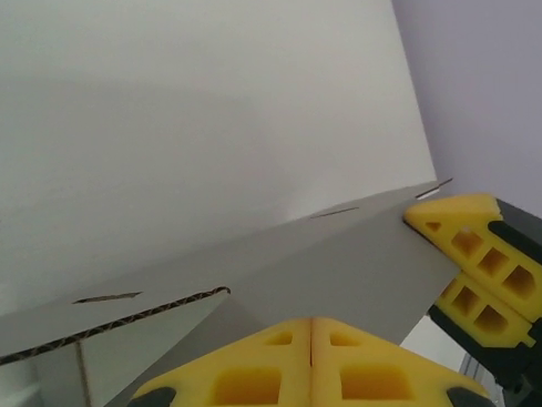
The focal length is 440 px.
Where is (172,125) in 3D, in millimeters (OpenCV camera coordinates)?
(-58, -46, 258)

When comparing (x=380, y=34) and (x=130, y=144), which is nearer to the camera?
(x=130, y=144)

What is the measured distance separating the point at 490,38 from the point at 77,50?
0.643 metres

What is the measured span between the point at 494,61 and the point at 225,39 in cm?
52.4

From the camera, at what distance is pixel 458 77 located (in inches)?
26.98

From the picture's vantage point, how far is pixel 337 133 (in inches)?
17.14

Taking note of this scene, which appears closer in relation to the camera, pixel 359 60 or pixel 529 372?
pixel 529 372

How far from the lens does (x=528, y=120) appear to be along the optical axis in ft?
2.114

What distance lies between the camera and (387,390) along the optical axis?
0.073 meters

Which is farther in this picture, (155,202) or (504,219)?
(155,202)

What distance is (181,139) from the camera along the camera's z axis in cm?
26.2

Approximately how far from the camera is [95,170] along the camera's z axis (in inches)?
8.41

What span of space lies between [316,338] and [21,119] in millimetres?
170

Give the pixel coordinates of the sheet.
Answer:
[330,264]

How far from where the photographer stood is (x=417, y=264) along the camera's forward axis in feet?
0.535

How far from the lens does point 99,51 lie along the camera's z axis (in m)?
0.225

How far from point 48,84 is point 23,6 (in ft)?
0.120

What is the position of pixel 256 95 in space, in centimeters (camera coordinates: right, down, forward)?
(-1.1, -8.3, 33.3)
